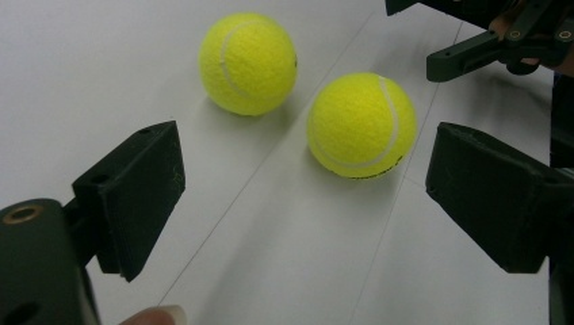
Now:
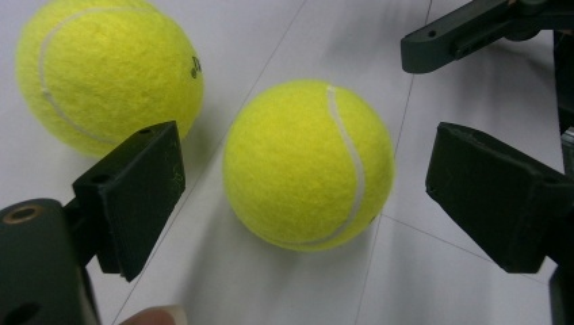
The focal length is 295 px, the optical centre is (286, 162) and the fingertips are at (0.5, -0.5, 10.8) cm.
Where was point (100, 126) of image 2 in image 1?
[246, 85]
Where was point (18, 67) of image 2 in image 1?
[206, 48]
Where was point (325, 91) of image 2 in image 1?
[377, 78]
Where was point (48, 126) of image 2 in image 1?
[212, 83]
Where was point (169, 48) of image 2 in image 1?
[287, 46]
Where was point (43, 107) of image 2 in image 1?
[216, 71]
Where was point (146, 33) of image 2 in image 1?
[278, 36]
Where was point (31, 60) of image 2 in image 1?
[218, 45]
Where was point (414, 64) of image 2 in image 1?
[435, 74]
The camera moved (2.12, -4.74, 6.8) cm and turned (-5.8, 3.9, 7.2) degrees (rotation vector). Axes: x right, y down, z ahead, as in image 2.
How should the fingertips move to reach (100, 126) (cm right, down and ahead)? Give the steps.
Same point in image 1: (246, 85)
Lens distortion: small
Without the rotation = (246, 85) rotated by (5.8, -3.9, -7.2) degrees = (212, 58)
Disparity in x = 212 - 100 = 112 px
Pixels from centre = 212 - 286 = -74 px
Depth = (focal length · move right - pixels from centre · move ahead) / disparity = (295 · 2.12 - (-74) · 6.8) / 112 = (625.4 - (-503.2)) / 112 = 1128.6 / 112 = 10.1 cm
Right of the camera = (x - centre x) · depth / focal length = (100 - 286) · 10.1 / 295 = -6.4 cm
Down from the camera = (y - centre y) · depth / focal length = (126 - 162) · 10.1 / 295 = -1.2 cm
Offset = (right, down, depth) - fingertips = (-6.4, -1.2, 10.1) - (0.5, -0.5, 10.8) = (-6.9, -0.7, -0.7) cm
Would the fingertips close on that exact spot? no
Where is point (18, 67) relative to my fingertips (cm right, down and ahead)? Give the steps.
Same point in image 1: (206, 48)
Lens distortion: small
Without the rotation = (206, 48) rotated by (5.8, -3.9, -7.2) degrees = (163, 22)
Disparity in x = 163 - 18 = 145 px
Pixels from centre = 163 - 286 = -123 px
Depth = (focal length · move right - pixels from centre · move ahead) / disparity = (295 · 2.12 - (-123) · 6.8) / 145 = (625.4 - (-836.4)) / 145 = 1461.8 / 145 = 10.1 cm
Right of the camera = (x - centre x) · depth / focal length = (18 - 286) · 10.1 / 295 = -9.2 cm
Down from the camera = (y - centre y) · depth / focal length = (67 - 162) · 10.1 / 295 = -3.3 cm
Offset = (right, down, depth) - fingertips = (-9.2, -3.3, 10.1) - (0.5, -0.5, 10.8) = (-9.7, -2.8, -0.7) cm
Would the fingertips close on that exact spot? no
